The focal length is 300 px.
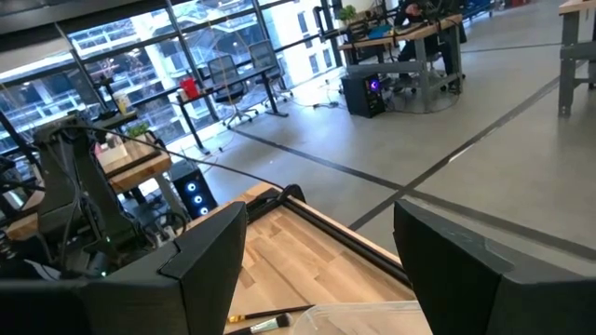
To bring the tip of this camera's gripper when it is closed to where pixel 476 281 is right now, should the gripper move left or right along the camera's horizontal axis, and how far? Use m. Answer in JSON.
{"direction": "right", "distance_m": 0.030}

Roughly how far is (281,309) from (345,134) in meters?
3.04

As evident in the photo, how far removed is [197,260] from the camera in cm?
6.5

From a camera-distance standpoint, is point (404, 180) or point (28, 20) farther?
point (28, 20)

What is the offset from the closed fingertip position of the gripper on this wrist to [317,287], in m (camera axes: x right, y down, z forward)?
(0.026, 0.207, 0.453)

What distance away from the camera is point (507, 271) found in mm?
62

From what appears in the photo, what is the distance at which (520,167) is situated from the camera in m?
2.05

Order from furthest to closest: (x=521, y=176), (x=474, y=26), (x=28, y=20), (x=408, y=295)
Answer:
1. (x=474, y=26)
2. (x=28, y=20)
3. (x=521, y=176)
4. (x=408, y=295)

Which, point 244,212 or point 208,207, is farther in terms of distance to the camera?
point 208,207

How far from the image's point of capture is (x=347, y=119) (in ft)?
12.64

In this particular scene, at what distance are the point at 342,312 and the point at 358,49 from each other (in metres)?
3.80

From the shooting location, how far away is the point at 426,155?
8.295 feet

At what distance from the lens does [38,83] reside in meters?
4.12

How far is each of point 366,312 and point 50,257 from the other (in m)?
0.47

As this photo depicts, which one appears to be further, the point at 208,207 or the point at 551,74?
the point at 551,74

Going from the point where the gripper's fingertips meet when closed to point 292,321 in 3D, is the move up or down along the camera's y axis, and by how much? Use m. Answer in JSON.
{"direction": "down", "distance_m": 0.246}

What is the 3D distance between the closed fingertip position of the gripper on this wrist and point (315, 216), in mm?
645

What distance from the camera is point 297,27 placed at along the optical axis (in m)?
5.07

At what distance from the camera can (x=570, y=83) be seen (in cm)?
233.6

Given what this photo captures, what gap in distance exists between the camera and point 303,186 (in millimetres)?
2713

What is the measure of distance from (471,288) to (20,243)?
6.695 feet

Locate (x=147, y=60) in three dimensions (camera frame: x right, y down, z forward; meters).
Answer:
(-2.229, -1.557, 4.505)

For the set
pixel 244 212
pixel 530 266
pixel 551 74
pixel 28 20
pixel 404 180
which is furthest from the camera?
pixel 28 20

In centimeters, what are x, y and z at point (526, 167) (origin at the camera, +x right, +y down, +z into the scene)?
(153.5, 1.7, 201.5)

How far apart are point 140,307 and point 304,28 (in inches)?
218.83

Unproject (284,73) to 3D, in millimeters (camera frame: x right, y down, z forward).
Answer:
(-217, -1573, 5182)

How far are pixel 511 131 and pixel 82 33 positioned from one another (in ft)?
17.37
